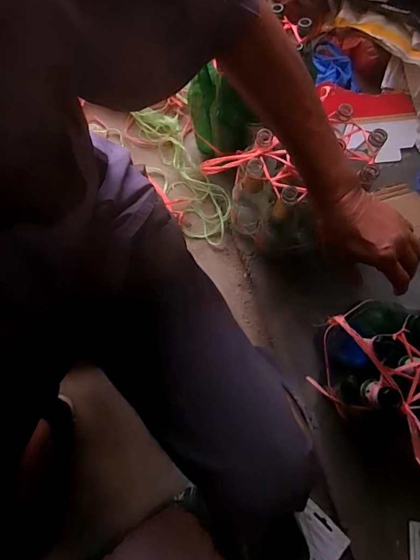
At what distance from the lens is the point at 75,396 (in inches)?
32.25

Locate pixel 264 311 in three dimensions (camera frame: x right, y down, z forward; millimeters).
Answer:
(116, 53, 794)

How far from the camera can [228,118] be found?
2.305ft

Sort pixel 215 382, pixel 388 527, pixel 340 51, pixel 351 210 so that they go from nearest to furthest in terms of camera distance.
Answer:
pixel 215 382 < pixel 351 210 < pixel 388 527 < pixel 340 51

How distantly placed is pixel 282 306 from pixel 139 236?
17.74 inches

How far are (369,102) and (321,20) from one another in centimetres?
29.0

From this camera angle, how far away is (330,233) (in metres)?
0.413

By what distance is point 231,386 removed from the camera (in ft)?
1.094

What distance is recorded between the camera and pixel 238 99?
668 mm

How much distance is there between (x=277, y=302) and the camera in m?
0.781

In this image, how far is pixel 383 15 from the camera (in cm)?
73.0

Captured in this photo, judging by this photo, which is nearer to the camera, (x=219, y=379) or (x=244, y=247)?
(x=219, y=379)

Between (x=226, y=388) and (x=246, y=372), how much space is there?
2.4 centimetres

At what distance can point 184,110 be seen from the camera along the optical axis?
2.768 feet

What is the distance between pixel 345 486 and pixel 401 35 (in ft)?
3.026

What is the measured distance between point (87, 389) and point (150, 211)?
1.704 feet

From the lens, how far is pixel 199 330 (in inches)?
13.91

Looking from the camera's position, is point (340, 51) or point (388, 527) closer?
point (388, 527)

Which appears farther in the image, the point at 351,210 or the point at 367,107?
the point at 367,107

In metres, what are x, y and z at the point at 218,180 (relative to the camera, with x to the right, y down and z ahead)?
(0.021, -0.229, 0.805)

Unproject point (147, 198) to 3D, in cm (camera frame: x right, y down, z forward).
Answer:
(-7.1, -10.1, 43.4)

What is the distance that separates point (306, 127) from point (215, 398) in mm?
265

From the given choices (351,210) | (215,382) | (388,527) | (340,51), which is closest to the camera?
(215,382)
